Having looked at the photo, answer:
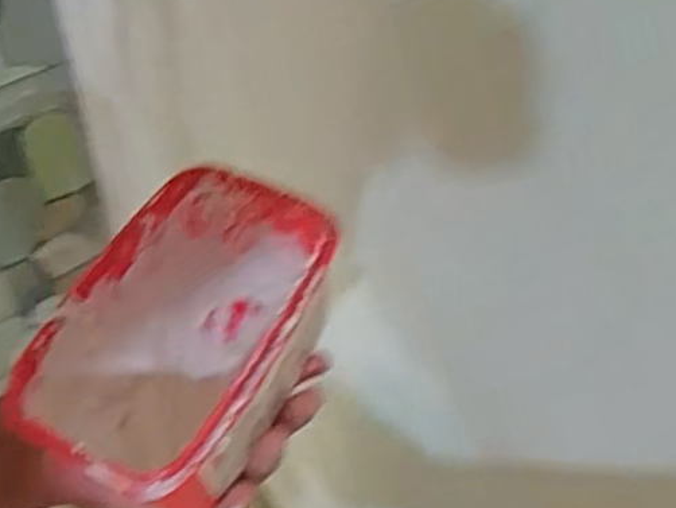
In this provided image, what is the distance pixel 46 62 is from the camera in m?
1.093

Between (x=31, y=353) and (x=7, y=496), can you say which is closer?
(x=31, y=353)

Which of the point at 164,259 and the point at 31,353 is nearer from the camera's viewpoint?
the point at 31,353

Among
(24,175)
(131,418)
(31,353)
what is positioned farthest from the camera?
(24,175)

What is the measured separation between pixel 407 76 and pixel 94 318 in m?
0.806

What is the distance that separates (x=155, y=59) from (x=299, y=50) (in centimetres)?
22.6

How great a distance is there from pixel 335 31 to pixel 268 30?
0.353 ft

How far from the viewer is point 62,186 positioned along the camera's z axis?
126.3 cm

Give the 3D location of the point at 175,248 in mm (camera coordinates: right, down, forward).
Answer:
(-89, -4, 412)

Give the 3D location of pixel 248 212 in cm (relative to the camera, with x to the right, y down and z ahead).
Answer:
(-5.0, -2.4, 41.3)

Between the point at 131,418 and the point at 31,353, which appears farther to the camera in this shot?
the point at 131,418

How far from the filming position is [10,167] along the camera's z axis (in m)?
1.197

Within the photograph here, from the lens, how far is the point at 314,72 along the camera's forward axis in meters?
1.116

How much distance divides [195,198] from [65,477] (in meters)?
0.158

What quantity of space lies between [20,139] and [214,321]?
0.865 metres

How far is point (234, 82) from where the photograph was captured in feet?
3.857

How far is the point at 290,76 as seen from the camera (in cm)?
114.5

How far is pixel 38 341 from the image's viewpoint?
0.341m

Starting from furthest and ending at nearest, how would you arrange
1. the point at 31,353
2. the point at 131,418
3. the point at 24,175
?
1. the point at 24,175
2. the point at 131,418
3. the point at 31,353

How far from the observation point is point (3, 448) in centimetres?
39.8

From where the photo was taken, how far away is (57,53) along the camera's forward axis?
1.097m

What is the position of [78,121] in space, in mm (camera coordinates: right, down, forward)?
(-417, -213, 1192)

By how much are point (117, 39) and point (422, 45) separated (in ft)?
1.487
